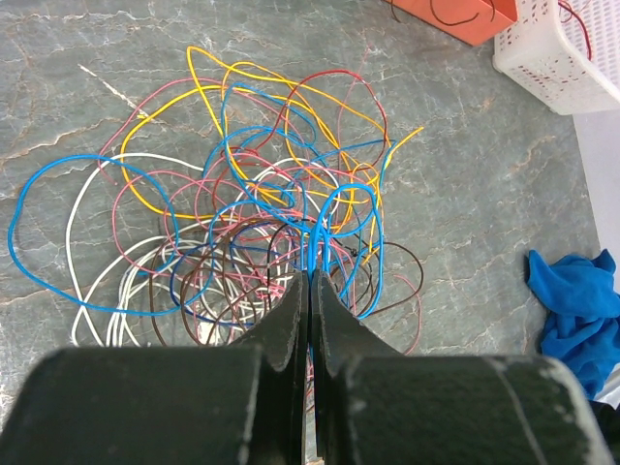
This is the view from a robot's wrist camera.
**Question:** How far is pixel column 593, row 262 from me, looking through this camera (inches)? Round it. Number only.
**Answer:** 24

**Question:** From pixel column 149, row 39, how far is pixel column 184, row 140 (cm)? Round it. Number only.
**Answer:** 8

